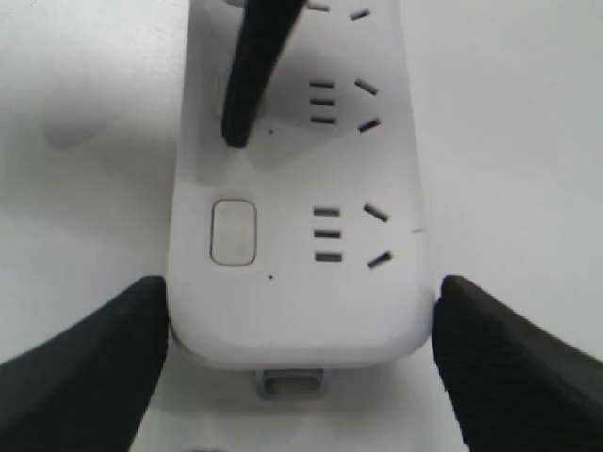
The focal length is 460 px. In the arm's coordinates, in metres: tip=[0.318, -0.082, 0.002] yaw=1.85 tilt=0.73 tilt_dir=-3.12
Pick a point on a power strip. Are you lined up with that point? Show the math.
Power strip: at (293, 301)
Where the gripper would land if lowered vertically: (306, 328)
Offset right in the image ~ -0.005 m
Offset up in the image ~ 0.005 m
Image right, in the arm's axes = (cos(yaw), sin(yaw)) = (cos(1.85), sin(1.85)) = (-0.276, 0.961)
Image up, in the arm's axes = (-sin(yaw), cos(yaw)) = (-0.961, -0.276)
Move = offset right * image right + offset up * image up = -0.005 * (-0.276, 0.961) + 0.005 * (-0.961, -0.276) = (-0.003, -0.006) m
Target = tip + move = (0.318, -0.082) + (-0.003, -0.006) = (0.315, -0.088) m
Distance to move = sqrt((-0.003)**2 + (-0.006)**2) = 0.007 m
Lined up (within 0.02 m)? 0.007 < 0.02, so yes
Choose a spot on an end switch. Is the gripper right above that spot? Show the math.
End switch: at (233, 233)
Where the gripper would land if lowered vertically: (306, 328)
Offset right in the image ~ -0.020 m
Offset up in the image ~ 0.022 m
Image right, in the arm's axes = (cos(yaw), sin(yaw)) = (cos(1.85), sin(1.85)) = (-0.276, 0.961)
Image up, in the arm's axes = (-sin(yaw), cos(yaw)) = (-0.961, -0.276)
Move = offset right * image right + offset up * image up = -0.020 * (-0.276, 0.961) + 0.022 * (-0.961, -0.276) = (-0.016, -0.025) m
Target = tip + move = (0.318, -0.082) + (-0.016, -0.025) = (0.302, -0.107) m
Distance to move = sqrt((-0.016)**2 + (-0.025)**2) = 0.030 m
Lined up (within 0.02 m)? 0.030 >= 0.02, so no
